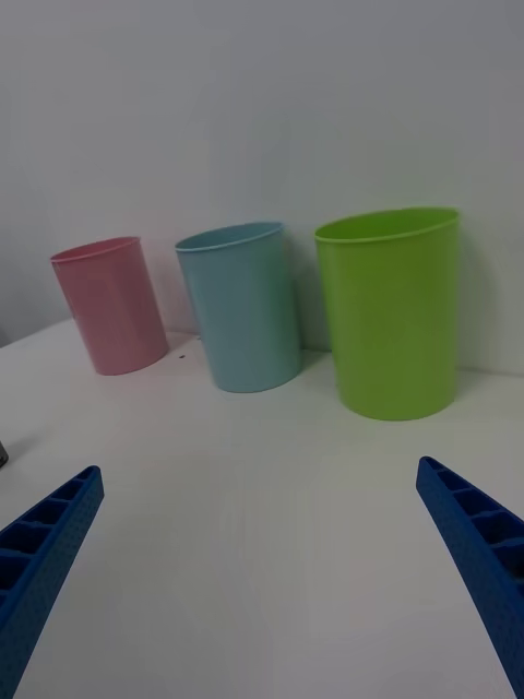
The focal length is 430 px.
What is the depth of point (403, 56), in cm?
42.9
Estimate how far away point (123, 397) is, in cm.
69.5
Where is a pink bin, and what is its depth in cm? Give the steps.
Pixel: (108, 305)
Edge pixels: (73, 318), (154, 295)
Size in the image = sqrt((154 - 73)^2 + (318 - 295)^2) = 84 px
Physical size: about 14.2 cm
Depth = focal length * physical size / size in the image = 430 * 14.2 / 84 = 72.7 cm
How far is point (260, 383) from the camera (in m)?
0.626
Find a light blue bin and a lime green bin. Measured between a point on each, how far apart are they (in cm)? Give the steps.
Light blue bin: pixel (242, 307), depth: about 56.1 cm
Lime green bin: pixel (390, 311), depth: about 43.3 cm
Difference across the image: about 15.4 cm
Depth difference = 56.1 - 43.3 = 12.8 cm
Total distance = sqrt(difference across the image^2 + depth difference^2) = sqrt(15.4^2 + 12.8^2) = 20.0 cm
